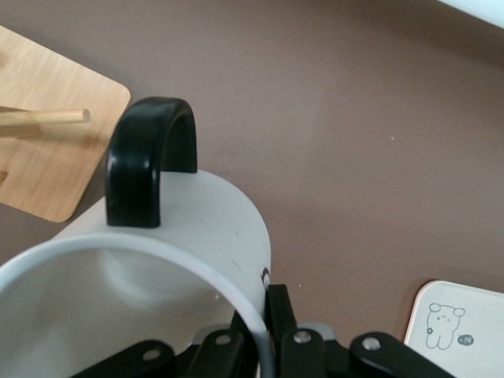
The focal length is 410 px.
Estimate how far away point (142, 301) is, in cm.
19.9
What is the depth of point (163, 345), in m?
0.113
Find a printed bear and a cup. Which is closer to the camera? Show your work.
Printed bear: at (444, 317), depth ~ 55.9 cm
Cup: at (126, 278), depth ~ 19.7 cm
Depths: 19.7 < 55.9
Answer: cup
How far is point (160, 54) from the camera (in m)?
0.448
